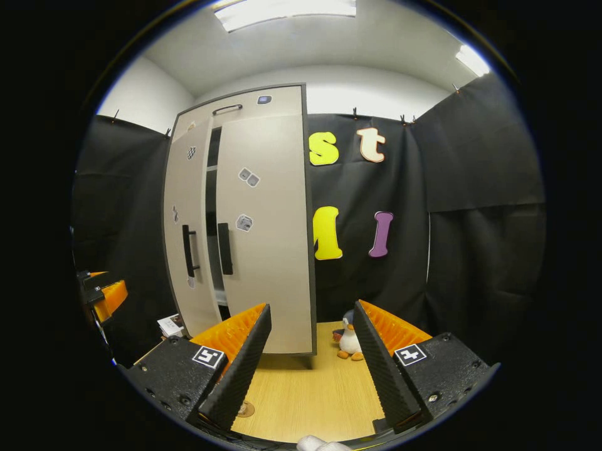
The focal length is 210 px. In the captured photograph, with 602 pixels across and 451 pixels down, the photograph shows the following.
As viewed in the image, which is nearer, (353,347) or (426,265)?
(353,347)

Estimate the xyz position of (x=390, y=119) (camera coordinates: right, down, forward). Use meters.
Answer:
(0.615, -0.844, 1.103)

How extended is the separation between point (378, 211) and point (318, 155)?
18.99 inches

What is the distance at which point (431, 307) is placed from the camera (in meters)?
0.982

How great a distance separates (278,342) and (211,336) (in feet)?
1.665

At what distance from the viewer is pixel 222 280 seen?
1.572 feet

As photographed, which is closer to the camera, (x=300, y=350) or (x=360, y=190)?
(x=300, y=350)

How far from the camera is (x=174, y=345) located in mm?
64

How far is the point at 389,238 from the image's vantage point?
3.474 ft

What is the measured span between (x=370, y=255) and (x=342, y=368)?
27.05 inches

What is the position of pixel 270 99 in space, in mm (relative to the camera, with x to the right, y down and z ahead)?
(-97, -444, 494)

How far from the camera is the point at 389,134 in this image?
108.1cm

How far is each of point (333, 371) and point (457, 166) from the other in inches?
49.40

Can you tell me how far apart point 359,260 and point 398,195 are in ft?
1.647

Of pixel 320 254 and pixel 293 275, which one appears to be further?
pixel 320 254

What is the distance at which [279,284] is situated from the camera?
480 millimetres

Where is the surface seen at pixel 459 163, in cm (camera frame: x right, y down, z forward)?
(87.4, -40.2, 79.0)

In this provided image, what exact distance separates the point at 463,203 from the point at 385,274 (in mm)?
650

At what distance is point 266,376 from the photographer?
1.571 ft

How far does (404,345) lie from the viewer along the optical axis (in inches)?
2.98

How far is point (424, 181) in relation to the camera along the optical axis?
109.7cm
